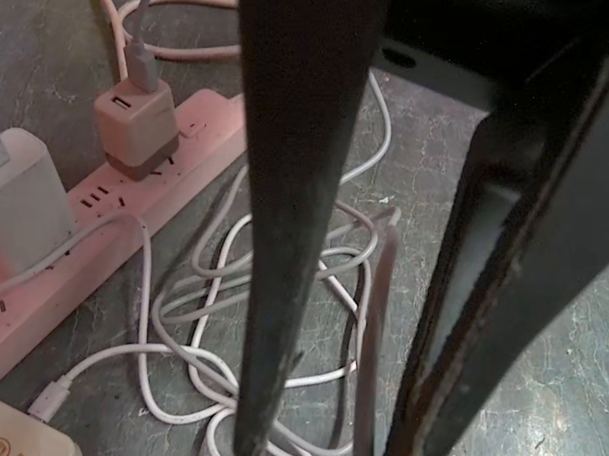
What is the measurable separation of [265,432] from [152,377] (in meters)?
0.243

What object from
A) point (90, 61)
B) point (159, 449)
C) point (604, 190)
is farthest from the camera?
point (90, 61)

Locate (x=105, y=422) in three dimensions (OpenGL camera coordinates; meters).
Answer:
(-0.103, -0.097, -0.299)

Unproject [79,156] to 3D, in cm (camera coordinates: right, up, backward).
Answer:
(-15.1, 4.3, -41.0)

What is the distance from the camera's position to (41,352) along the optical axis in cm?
32.1

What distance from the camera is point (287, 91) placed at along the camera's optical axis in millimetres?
74

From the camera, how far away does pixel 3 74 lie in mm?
455

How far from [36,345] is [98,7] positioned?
30.4 cm

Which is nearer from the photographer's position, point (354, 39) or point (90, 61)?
point (354, 39)

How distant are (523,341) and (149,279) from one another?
293mm

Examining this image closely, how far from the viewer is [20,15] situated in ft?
1.632

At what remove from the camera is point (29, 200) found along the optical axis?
0.964 ft

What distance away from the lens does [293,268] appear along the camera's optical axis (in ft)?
0.264

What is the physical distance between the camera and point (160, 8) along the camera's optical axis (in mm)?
518

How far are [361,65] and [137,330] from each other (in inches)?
11.42

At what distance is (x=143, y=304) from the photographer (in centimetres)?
32.3

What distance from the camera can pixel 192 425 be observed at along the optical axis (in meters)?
0.299

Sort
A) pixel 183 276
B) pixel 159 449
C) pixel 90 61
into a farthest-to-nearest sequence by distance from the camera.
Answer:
1. pixel 90 61
2. pixel 183 276
3. pixel 159 449

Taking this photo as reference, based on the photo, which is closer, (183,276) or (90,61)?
(183,276)

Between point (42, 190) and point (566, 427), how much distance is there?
30.8cm

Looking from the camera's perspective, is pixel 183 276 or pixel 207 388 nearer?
pixel 207 388

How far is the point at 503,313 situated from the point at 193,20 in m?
0.482

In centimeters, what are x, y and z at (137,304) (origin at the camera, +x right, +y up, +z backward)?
(-9.7, -4.4, -34.3)
